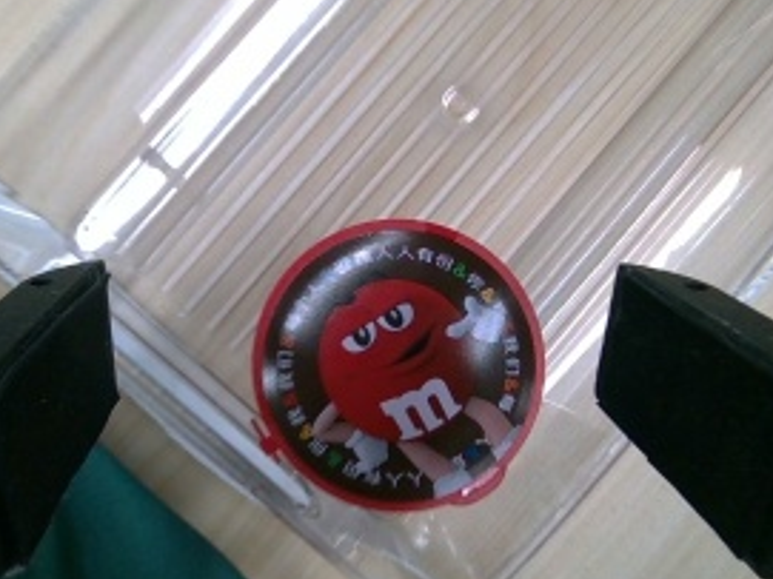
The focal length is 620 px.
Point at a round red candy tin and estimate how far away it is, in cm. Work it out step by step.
Location: (400, 369)
Edge pixels: (255, 365), (543, 365)
Span in pixels = 543 - 255 = 288 px
True span ~ 6.1 cm
Distance from the camera = focal length * true span / span in pixels = 620 * 6.1 / 288 = 13.1 cm
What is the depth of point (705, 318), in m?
0.08
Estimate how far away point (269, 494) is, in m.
0.21
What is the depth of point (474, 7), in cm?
21.9
